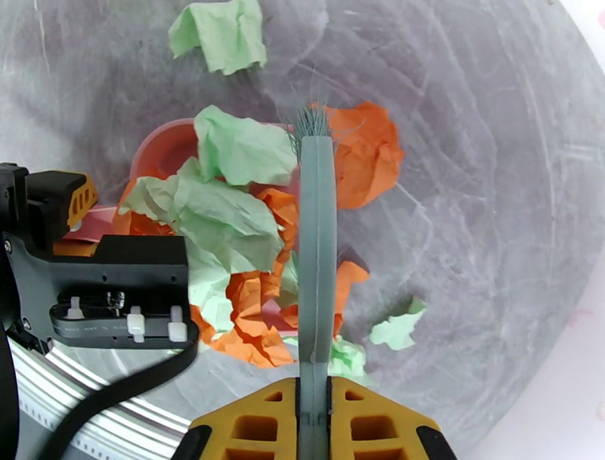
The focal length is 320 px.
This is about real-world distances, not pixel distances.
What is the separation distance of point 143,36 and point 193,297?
19.3 cm

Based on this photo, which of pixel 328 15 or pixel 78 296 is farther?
pixel 328 15

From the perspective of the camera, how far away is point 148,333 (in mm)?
108

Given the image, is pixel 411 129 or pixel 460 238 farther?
pixel 460 238

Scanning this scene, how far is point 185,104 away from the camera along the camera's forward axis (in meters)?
0.200

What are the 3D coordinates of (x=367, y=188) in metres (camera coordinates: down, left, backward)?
(-0.031, -0.040, -0.225)

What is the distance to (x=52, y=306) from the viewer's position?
0.288ft

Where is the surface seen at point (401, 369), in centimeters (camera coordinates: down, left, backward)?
(14.1, -9.2, -29.5)

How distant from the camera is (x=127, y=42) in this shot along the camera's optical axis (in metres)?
0.176

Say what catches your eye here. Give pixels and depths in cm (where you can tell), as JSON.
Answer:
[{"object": "pink dustpan", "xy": [161, 144], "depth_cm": 19.7}, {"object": "paper scraps", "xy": [227, 220]}, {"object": "grey-green brush", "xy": [316, 228], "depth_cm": 7.8}, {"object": "bristles", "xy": [310, 122]}, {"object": "table", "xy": [469, 190], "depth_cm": 26.2}]

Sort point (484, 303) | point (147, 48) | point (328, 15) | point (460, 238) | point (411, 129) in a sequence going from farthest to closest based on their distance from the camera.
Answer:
1. point (484, 303)
2. point (460, 238)
3. point (411, 129)
4. point (328, 15)
5. point (147, 48)

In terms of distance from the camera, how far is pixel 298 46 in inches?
8.10

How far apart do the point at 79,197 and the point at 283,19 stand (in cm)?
18.8

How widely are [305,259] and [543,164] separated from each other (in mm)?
341

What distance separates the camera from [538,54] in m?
0.248

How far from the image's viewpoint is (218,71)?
0.200 metres

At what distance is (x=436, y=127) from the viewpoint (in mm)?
242

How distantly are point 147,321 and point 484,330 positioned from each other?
33.9cm
